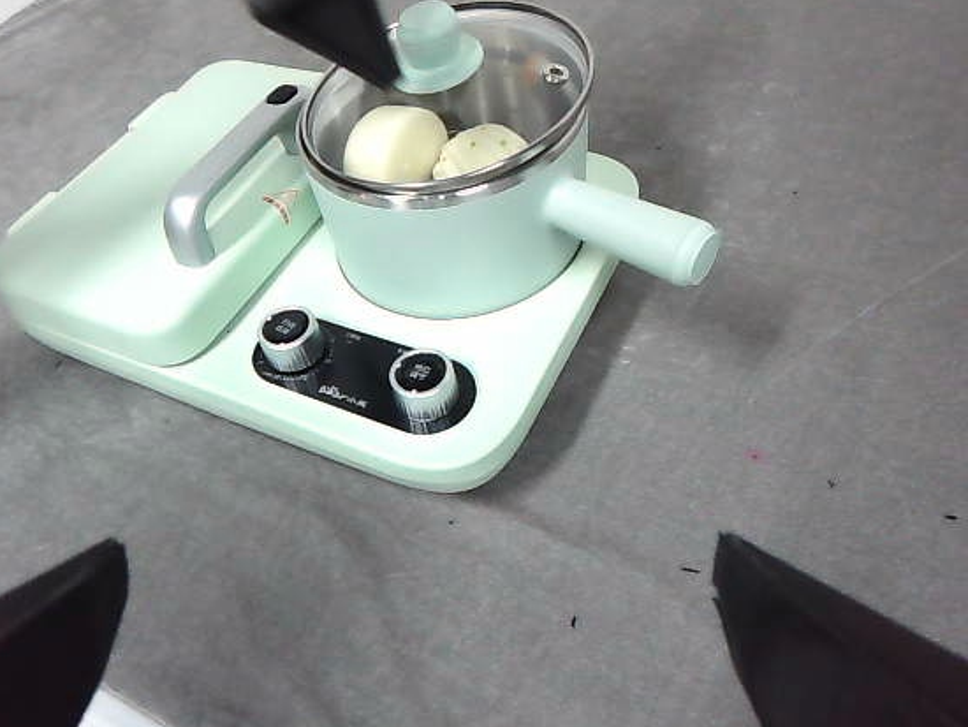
1. Check the distance from my fingertips to the smooth roll located at (396, 141).
347 millimetres
